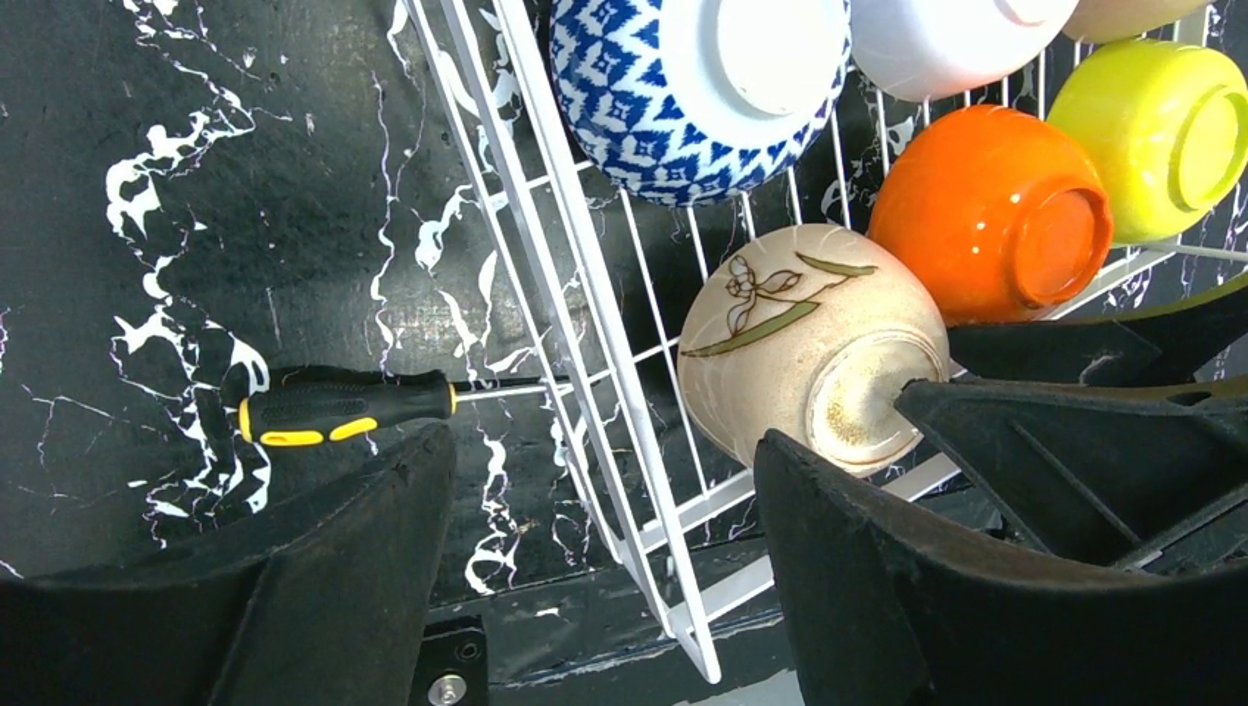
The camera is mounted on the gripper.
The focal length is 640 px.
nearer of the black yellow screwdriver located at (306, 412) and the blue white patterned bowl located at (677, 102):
the blue white patterned bowl
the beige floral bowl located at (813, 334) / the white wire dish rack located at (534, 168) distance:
13.9 cm
